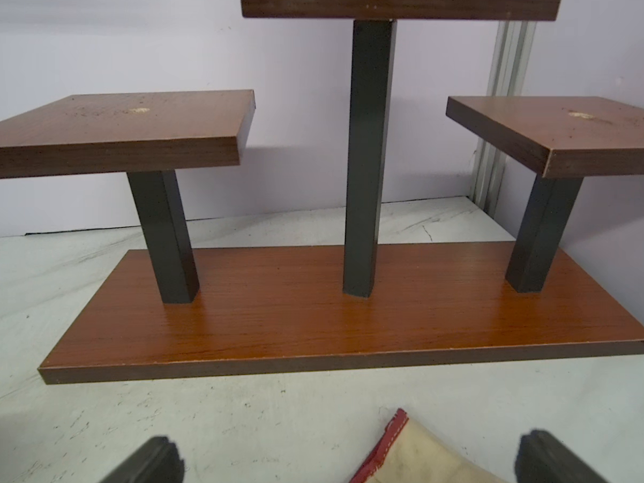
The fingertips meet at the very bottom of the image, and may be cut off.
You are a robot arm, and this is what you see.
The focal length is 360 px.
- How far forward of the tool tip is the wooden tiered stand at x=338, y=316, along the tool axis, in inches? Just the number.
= 7.4
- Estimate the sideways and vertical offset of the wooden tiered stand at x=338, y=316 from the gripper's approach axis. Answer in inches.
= 0.3 left, 3.8 down
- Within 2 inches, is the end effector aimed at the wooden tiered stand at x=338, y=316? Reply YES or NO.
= NO
